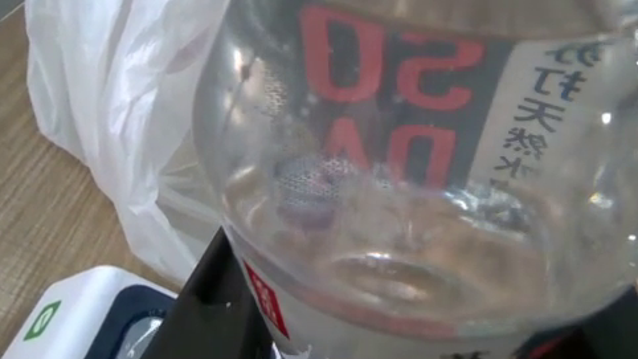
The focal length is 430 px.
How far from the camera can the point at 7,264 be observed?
0.727ft

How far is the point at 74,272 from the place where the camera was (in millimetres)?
242

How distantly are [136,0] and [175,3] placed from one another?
0.021m

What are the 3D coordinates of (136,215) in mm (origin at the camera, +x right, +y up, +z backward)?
(-88, -17, -215)

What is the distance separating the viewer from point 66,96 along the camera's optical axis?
259 mm

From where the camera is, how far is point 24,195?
0.792 feet

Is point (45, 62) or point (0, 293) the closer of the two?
point (0, 293)

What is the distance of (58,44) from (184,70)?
7.3 centimetres

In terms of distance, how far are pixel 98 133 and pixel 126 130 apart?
1.20 inches

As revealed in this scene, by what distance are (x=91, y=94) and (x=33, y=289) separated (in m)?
0.105

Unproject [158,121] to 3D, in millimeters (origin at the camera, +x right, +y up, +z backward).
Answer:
(-83, 30, -231)

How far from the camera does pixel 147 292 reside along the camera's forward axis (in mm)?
205

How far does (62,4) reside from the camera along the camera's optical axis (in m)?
0.258

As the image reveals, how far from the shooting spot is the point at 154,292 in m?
0.207

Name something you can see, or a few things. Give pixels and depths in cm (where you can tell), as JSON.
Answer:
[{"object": "bottle", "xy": [457, 182]}, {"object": "scanner", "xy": [72, 351], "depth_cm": 17.6}]

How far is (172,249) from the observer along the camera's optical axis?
218 millimetres

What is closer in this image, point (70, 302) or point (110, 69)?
point (70, 302)
